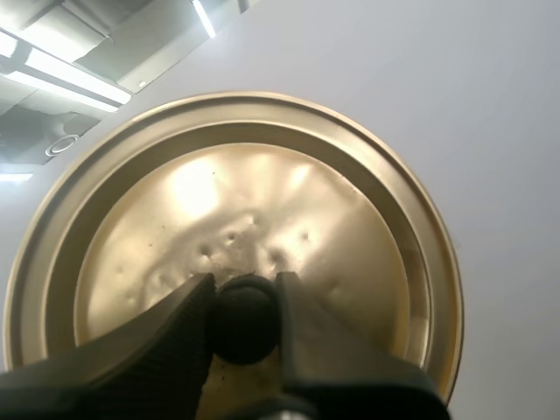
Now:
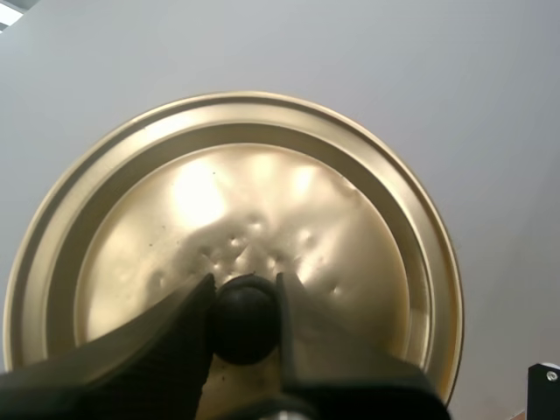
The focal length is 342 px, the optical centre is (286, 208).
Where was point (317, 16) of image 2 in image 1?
[372, 92]
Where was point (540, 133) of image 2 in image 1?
out of view
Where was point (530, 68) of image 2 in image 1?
out of view
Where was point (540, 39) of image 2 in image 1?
out of view
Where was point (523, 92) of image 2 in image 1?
out of view
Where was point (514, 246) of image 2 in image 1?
out of view
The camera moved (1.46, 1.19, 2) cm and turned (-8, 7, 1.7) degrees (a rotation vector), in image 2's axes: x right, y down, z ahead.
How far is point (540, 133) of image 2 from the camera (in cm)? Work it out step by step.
In image 1: out of view, so can't triangulate
Estimated depth: about 40.4 cm
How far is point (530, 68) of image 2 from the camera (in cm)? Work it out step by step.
In image 1: out of view, so can't triangulate
Estimated depth: about 38.1 cm
